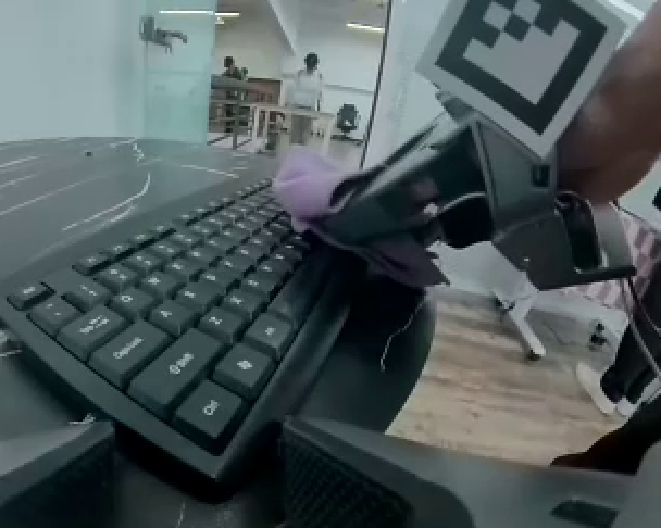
How far is point (25, 61) from point (492, 370) in millimeters? No need to be exact.
1949 millimetres.
How far is point (259, 318) from point (114, 116) in millimeters? No need to be exact.
1118 millimetres.
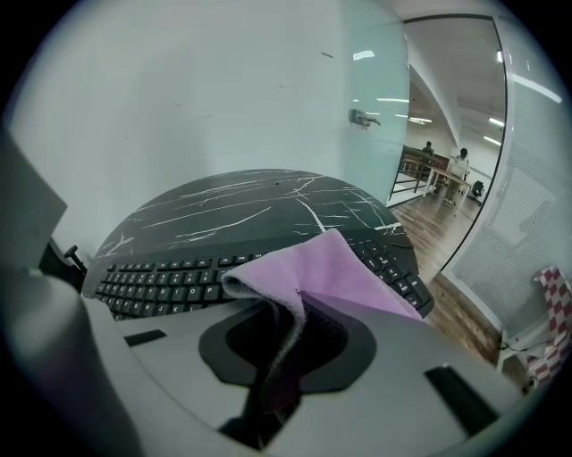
How far is point (395, 214) from point (259, 224) in millimeters? No need to be exact.
2243 millimetres.
How far is point (213, 313) from point (184, 198) in millimeters? No need to be exact.
445 millimetres.
